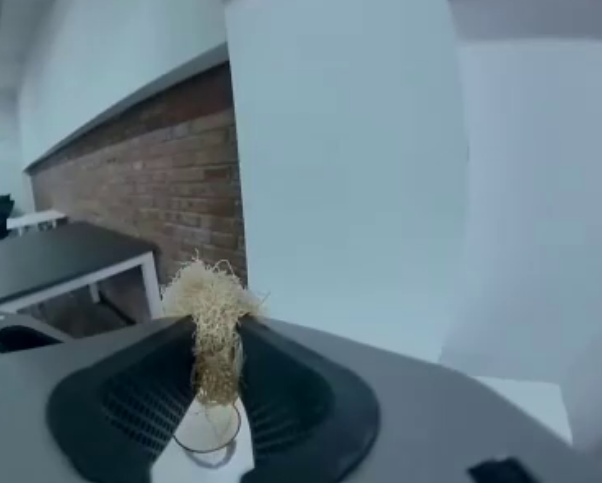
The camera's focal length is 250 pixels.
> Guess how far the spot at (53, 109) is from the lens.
98.5 centimeters.
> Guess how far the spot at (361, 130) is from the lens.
35.4 centimeters.
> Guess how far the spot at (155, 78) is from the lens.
53.7 centimeters.
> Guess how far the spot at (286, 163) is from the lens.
42.3 centimeters.
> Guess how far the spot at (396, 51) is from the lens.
29.1 centimeters.
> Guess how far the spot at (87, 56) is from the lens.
65.1 centimeters.
